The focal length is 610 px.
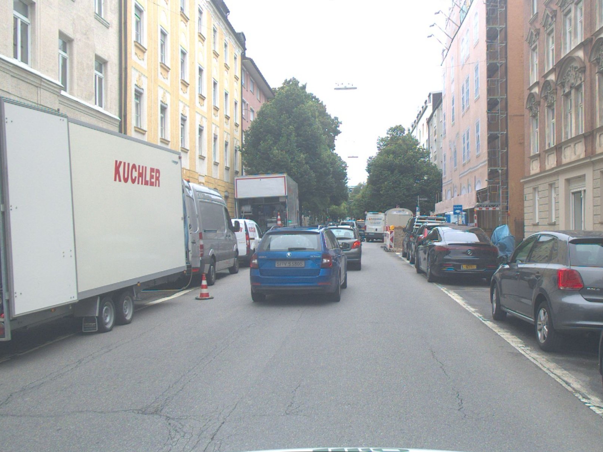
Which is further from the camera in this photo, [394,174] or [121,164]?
[394,174]

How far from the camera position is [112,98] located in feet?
85.8

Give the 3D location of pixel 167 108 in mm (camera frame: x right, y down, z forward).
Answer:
(-7301, -6098, 33435)

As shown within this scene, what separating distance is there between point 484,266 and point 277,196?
15267mm

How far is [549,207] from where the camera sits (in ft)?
92.6

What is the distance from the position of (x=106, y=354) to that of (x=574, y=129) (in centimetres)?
2257

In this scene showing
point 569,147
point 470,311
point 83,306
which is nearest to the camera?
point 83,306

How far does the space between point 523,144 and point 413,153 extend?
2692cm

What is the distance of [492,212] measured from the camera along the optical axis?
42.1 metres

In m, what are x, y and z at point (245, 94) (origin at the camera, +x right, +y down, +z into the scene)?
(-5.10, -11.40, 55.49)

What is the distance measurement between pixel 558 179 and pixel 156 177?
21295 millimetres

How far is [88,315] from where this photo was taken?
8.77 meters

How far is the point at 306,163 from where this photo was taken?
48279 mm

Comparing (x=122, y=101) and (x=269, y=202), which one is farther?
(x=269, y=202)

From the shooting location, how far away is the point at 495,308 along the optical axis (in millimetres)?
10199

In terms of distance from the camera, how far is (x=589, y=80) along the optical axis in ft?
75.2

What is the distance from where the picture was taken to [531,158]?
31.0 metres

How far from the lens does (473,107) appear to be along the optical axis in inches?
1556

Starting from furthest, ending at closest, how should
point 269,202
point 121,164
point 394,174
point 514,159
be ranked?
point 394,174 → point 514,159 → point 269,202 → point 121,164

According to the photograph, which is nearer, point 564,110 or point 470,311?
point 470,311

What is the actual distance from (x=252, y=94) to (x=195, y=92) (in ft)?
69.5

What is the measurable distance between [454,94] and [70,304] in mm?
44184

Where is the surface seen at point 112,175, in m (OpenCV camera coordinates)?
(-2.82, -0.72, 9.22)
